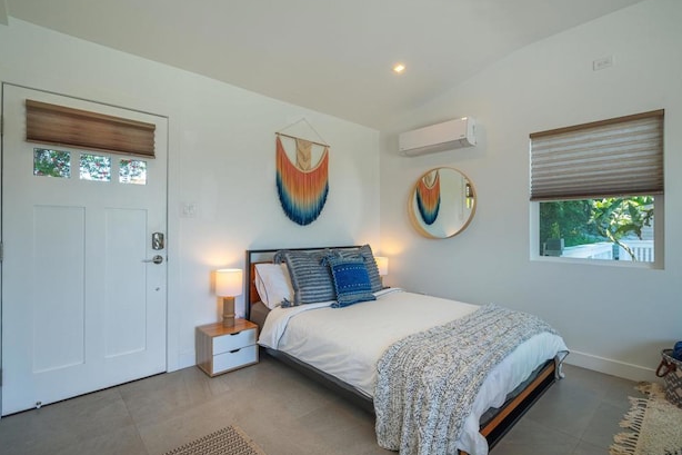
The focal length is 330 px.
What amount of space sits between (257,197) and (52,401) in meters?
2.18

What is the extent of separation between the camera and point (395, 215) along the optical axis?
4.41 meters

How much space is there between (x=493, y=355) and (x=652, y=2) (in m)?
3.04

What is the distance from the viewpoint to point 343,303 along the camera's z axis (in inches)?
112

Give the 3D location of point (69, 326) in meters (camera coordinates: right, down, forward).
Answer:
(-1.94, 0.71, 2.30)

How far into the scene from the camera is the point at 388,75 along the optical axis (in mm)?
3349

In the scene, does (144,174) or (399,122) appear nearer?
(144,174)

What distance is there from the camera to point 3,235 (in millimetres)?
2058

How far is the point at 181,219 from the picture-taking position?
280 cm

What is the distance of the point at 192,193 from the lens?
9.40 ft

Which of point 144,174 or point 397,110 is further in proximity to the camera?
point 397,110

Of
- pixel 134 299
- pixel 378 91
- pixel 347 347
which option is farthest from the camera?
pixel 378 91

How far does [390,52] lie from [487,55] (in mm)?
1050

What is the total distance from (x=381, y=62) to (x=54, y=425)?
3.71m

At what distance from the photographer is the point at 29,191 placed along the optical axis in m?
2.15

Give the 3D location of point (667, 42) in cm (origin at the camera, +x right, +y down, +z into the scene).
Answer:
(252, -142, 256)

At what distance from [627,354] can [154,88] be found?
447 cm

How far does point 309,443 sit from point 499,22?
3.51 m

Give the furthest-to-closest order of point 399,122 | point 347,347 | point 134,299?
point 399,122
point 134,299
point 347,347

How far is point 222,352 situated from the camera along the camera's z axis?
2.69 metres

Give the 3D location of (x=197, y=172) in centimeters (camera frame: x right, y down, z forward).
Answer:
(-129, -49, 289)

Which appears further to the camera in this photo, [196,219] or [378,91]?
[378,91]

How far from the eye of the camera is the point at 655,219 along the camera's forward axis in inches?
105
